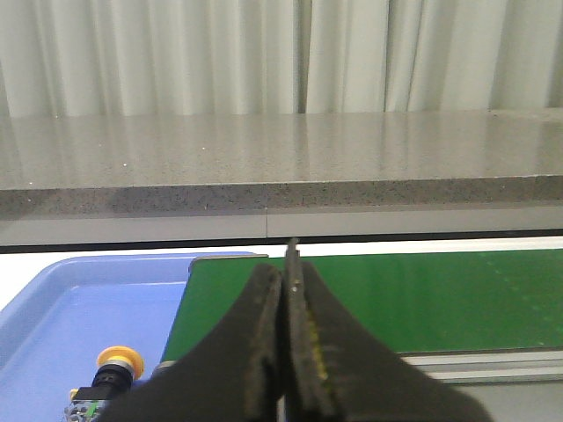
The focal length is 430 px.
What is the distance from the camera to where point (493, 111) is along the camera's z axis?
111.2 cm

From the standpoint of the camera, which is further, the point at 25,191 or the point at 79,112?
the point at 79,112

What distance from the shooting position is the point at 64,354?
40.4 centimetres

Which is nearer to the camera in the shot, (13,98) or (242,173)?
(242,173)

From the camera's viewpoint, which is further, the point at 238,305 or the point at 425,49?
the point at 425,49

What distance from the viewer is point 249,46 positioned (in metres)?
1.155

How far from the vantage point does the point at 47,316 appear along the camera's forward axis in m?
0.462

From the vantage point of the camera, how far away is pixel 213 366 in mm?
65

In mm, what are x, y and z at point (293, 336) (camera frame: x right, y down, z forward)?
(2, 26, 78)

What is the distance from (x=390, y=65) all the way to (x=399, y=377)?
1.211 metres

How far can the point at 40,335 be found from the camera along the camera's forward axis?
0.431 metres

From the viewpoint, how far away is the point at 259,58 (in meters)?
1.171

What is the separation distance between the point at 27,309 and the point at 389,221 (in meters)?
0.457

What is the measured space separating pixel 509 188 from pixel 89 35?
1026 millimetres

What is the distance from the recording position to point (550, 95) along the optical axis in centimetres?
121.7

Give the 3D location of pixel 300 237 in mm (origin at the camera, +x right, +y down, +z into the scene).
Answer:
(26, 67, 625)

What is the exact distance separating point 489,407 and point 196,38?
3.450ft
